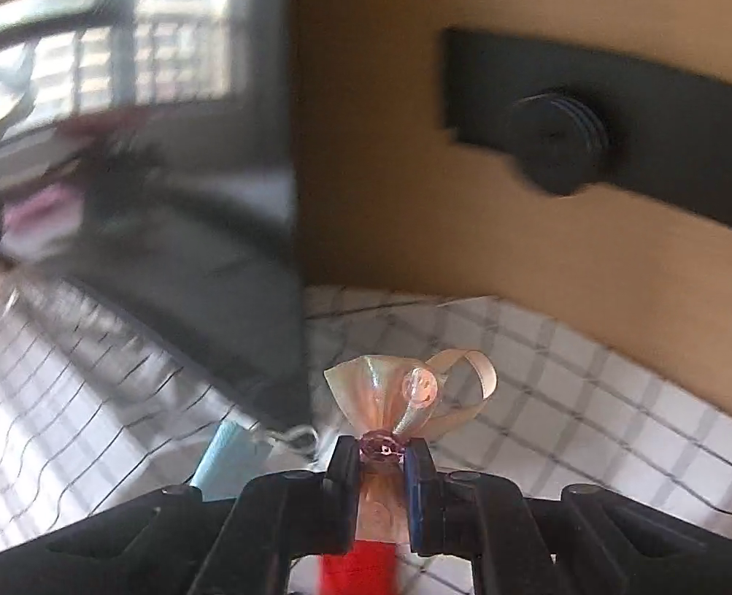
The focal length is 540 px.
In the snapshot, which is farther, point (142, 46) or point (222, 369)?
point (222, 369)

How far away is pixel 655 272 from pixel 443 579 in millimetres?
293

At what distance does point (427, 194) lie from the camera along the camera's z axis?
0.383m

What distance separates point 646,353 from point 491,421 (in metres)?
0.134

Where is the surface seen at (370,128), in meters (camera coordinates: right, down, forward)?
(0.003, -0.124, 0.383)

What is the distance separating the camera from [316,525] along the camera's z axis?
0.088 m

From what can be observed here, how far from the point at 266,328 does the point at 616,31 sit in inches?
10.96

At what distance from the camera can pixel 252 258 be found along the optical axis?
12.83 inches

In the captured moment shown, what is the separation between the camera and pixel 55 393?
1.800 feet

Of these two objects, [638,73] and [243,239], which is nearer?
[638,73]

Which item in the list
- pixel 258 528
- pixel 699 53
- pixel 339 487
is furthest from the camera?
pixel 699 53

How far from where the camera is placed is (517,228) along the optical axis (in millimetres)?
351

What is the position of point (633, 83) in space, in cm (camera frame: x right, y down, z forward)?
(13.8, -11.2, 23.8)

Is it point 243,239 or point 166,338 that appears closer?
point 243,239

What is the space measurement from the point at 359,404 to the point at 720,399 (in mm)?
301

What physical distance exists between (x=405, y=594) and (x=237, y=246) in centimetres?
30.8

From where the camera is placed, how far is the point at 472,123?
1.017ft

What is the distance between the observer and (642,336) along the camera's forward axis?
1.067ft

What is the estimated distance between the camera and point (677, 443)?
32.1 cm

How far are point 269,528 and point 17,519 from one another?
57.2 cm

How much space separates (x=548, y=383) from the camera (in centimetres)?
38.3

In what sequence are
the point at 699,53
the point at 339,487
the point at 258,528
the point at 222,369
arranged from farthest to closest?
1. the point at 222,369
2. the point at 699,53
3. the point at 339,487
4. the point at 258,528

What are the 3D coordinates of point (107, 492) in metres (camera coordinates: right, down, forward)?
(-0.252, 0.187, 0.454)
